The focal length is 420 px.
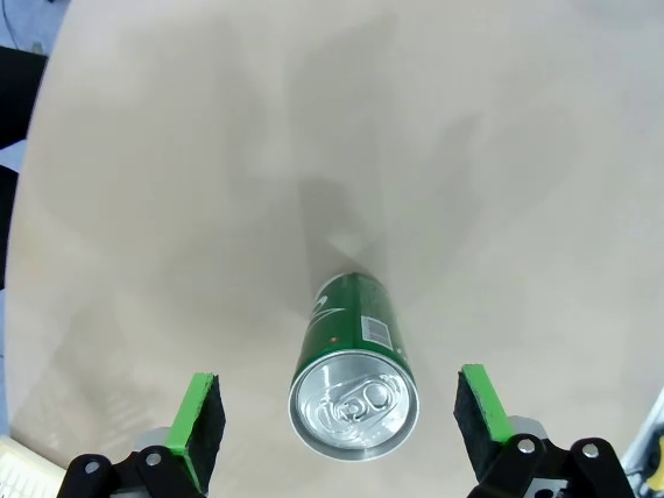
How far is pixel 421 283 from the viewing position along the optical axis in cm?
28.1

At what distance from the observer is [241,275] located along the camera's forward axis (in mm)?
285

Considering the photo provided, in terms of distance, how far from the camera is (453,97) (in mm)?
259

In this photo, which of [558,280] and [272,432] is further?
[272,432]

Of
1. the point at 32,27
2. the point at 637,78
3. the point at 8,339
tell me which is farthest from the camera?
the point at 32,27

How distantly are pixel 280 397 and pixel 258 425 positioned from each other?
0.03 meters

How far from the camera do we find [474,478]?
310mm

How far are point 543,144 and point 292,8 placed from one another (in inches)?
7.65

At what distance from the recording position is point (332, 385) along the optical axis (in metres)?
0.16

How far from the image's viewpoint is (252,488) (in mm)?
319

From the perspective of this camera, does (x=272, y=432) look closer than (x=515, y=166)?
No

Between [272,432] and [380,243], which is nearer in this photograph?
[380,243]

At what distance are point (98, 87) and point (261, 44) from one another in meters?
0.13

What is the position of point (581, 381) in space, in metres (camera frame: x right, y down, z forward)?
(0.203, 0.106, 0.290)

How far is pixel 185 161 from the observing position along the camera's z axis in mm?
273

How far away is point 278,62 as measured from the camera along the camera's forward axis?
260mm

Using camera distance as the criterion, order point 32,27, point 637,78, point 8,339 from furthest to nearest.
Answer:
point 32,27
point 8,339
point 637,78

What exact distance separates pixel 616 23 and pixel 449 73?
0.16 metres

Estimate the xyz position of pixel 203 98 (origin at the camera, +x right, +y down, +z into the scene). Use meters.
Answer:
(-0.087, -0.103, 0.266)

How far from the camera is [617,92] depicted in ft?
0.82

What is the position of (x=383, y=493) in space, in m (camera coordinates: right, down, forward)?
(0.043, 0.207, 0.314)

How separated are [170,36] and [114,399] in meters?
0.29

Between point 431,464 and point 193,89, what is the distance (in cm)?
33.8
